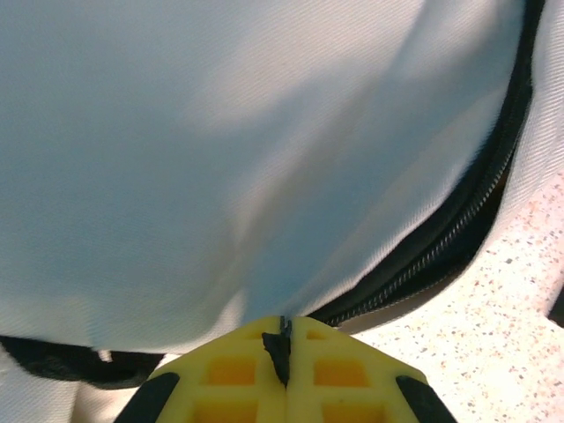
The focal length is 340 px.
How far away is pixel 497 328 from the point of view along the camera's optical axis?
8.07 inches

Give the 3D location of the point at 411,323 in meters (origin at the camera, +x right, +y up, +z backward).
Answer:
(0.072, -0.063, -0.190)

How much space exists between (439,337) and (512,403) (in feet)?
0.282

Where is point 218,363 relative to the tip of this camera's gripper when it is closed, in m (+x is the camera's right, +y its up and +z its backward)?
(-0.014, 0.003, 0.024)

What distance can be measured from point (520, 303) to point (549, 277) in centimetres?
2.4

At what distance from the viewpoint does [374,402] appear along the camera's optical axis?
0.057 meters

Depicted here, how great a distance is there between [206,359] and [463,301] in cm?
17.4

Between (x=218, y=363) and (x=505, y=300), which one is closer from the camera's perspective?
(x=218, y=363)

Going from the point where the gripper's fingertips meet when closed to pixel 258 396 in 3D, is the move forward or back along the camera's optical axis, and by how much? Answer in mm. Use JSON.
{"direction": "back", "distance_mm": 35}

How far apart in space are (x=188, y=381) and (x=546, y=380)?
0.266 meters

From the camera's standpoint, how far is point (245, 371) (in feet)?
0.232

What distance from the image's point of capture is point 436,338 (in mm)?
197

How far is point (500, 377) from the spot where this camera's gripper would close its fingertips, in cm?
19.7

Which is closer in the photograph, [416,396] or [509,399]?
[416,396]

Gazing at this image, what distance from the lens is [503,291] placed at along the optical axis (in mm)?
199

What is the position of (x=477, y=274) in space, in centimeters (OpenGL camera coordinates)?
(11.0, -3.6, -19.1)

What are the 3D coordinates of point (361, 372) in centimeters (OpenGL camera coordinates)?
(1.6, -3.2, -6.8)

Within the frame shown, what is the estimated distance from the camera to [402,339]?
0.191 m

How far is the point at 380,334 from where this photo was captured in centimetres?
18.7

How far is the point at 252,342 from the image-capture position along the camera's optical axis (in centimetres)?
7.5

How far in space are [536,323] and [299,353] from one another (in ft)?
0.698

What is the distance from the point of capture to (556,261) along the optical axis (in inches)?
7.94
